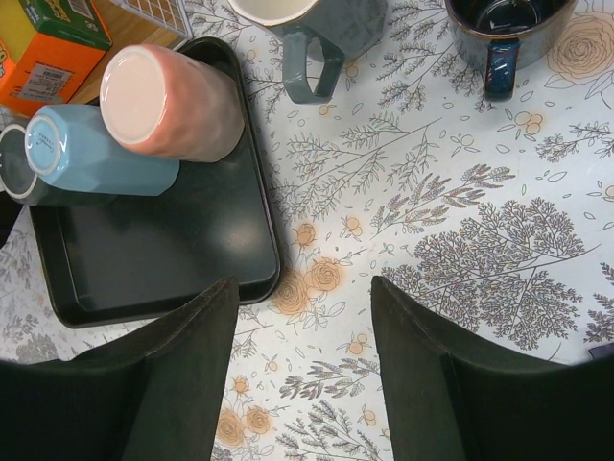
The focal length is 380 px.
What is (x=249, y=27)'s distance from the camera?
335mm

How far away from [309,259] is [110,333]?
0.964ft

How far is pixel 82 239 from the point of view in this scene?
466 millimetres

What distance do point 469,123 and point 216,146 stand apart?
20.6 centimetres

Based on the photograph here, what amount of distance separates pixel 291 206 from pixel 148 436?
275mm

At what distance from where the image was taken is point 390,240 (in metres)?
0.300

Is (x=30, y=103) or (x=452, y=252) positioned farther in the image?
(x=30, y=103)

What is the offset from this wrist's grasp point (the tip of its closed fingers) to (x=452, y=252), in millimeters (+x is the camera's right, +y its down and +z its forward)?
(110, -6, 132)

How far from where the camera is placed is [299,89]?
0.217 metres

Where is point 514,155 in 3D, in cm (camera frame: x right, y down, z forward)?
(14.2, -5.5, 25.7)

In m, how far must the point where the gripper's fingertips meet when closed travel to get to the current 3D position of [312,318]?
0.197

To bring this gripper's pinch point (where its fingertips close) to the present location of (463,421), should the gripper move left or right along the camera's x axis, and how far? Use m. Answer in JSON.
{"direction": "right", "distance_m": 0.027}

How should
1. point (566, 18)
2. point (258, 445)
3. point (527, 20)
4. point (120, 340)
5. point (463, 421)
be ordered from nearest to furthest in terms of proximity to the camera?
point (463, 421) → point (120, 340) → point (566, 18) → point (527, 20) → point (258, 445)

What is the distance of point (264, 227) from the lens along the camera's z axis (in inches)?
13.70

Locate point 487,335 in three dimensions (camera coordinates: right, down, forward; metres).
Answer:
(0.133, 0.074, 0.276)

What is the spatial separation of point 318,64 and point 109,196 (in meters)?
0.275

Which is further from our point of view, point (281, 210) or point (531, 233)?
point (281, 210)

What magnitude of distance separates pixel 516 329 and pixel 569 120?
5.74 inches

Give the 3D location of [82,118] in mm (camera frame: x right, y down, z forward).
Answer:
(-183, -94, 303)

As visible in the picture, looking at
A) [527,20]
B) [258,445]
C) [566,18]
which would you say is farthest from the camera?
[258,445]

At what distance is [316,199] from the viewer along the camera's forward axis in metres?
0.325

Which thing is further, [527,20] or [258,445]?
[258,445]

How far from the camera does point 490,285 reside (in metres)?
0.272

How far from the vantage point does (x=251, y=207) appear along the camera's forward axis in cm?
35.2

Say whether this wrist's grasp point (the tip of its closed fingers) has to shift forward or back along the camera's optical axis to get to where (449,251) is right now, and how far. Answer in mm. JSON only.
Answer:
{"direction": "forward", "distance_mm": 133}

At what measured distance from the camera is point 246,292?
1.162 ft

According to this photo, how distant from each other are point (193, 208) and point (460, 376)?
353 mm
